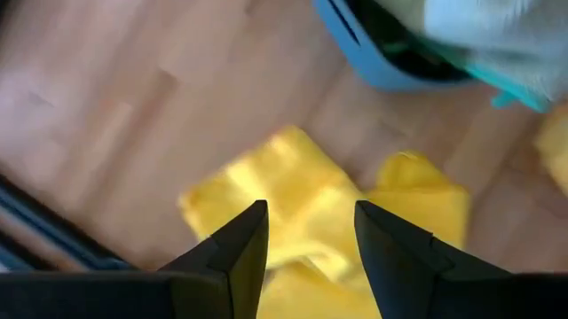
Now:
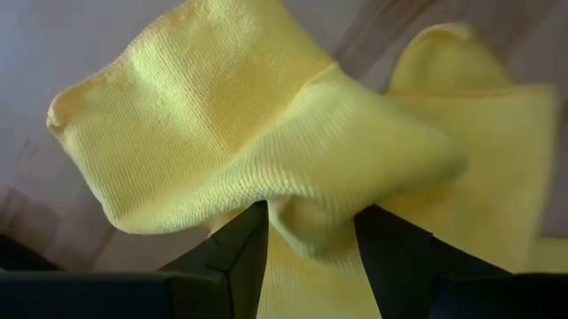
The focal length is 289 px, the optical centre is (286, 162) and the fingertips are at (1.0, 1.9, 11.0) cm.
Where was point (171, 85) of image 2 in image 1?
[254, 190]
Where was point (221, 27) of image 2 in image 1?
[282, 157]
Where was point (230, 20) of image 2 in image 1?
[287, 155]
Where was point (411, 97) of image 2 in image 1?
[389, 194]
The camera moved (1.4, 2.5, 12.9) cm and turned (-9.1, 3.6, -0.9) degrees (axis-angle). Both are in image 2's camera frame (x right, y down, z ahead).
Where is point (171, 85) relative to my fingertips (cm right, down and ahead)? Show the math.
In image 1: (254, 190)
Lens distortion: small
With the camera's turn undone = (254, 190) rotated by (9.1, -3.6, 0.9) degrees = (235, 143)
Parallax in x = 235 - 171 = 64 px
Pixels from centre = 235 - 286 = -51 px
Depth = (focal length * move right - pixels from centre * move ahead) / parallax = (289 * 1.4 - (-51) * 12.9) / 64 = (404.6 - (-657.9)) / 64 = 1062.5 / 64 = 16.6 cm
Right of the camera = (x - centre x) * depth / focal length = (171 - 286) * 16.6 / 289 = -6.6 cm
Down from the camera = (y - centre y) * depth / focal length = (85 - 162) * 16.6 / 289 = -4.4 cm
From the fingertips = (right, down, depth) - fingertips = (-6.6, -4.4, 16.6) - (1.0, 1.9, 11.0) = (-7.6, -6.3, 5.6) cm
Would the fingertips close on that exact spot? no
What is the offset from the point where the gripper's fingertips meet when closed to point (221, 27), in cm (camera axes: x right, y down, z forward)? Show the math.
In image 1: (282, 157)
Lens distortion: small
With the camera's turn undone = (282, 157) rotated by (9.1, -3.6, 0.9) degrees = (264, 110)
Parallax in y = 110 - 27 = 83 px
Pixels from centre = 110 - 162 = -52 px
Depth = (focal length * move down - pixels from centre * move ahead) / parallax = (289 * 2.5 - (-52) * 12.9) / 83 = (722.5 - (-670.8)) / 83 = 1393.3 / 83 = 16.8 cm
Right of the camera = (x - centre x) * depth / focal length = (221 - 286) * 16.8 / 289 = -3.8 cm
Down from the camera = (y - centre y) * depth / focal length = (27 - 162) * 16.8 / 289 = -7.8 cm
From the fingertips = (right, down, depth) - fingertips = (-3.8, -7.8, 16.8) - (1.0, 1.9, 11.0) = (-4.8, -9.7, 5.8) cm
Would the fingertips close on that exact spot? no
